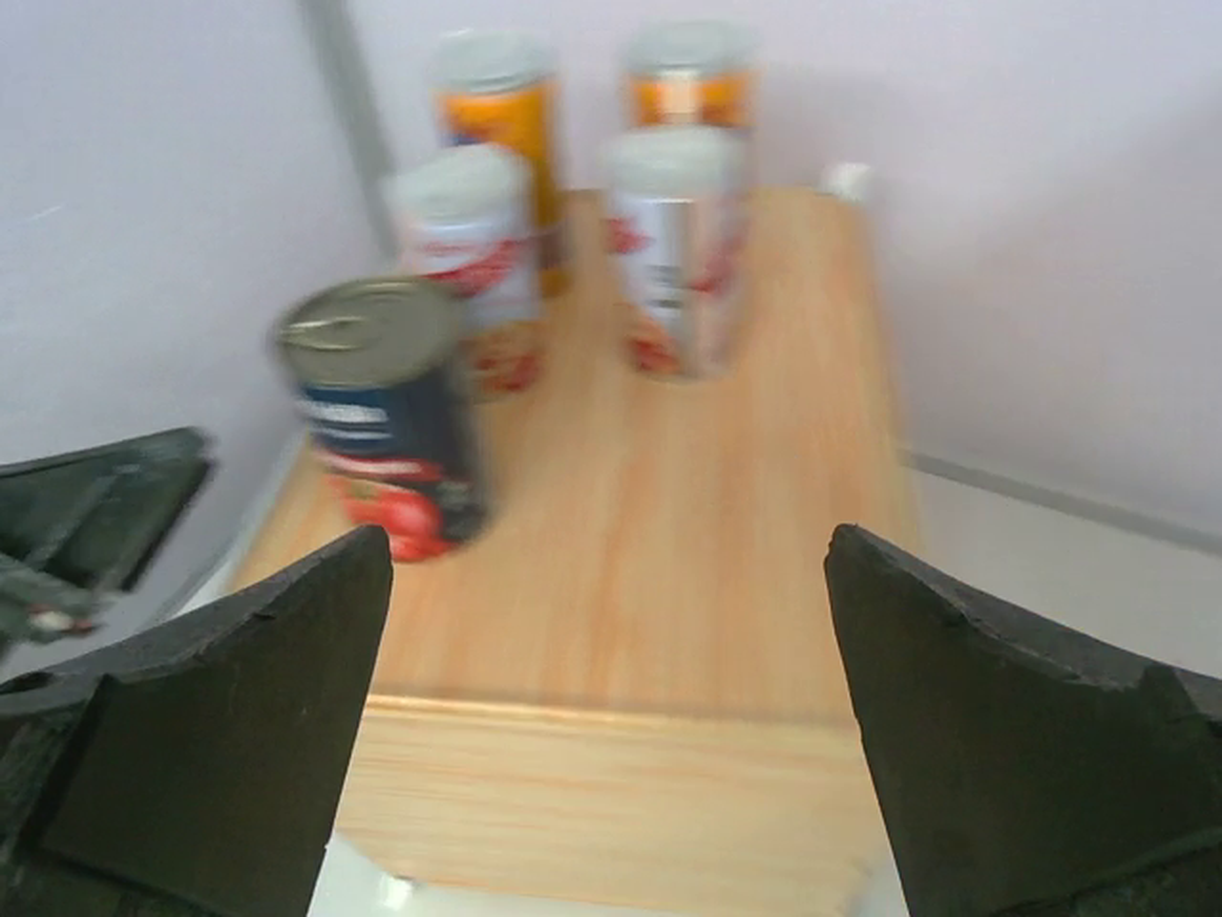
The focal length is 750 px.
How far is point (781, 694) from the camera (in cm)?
28.2
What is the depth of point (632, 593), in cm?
31.9
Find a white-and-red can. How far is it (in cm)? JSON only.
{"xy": [461, 209], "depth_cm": 33.3}
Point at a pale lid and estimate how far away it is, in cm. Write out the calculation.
Location: (482, 62)
Edge pixels: (432, 61), (552, 61)
Span in the image = 552 − 432 = 120 px
Real span ≈ 6.2 cm
Depth = focal length × real span ÷ span in the image = 750 × 6.2 ÷ 120 = 38.8 cm
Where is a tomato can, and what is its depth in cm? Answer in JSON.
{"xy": [367, 348], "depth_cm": 28.1}
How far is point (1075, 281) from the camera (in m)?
0.590
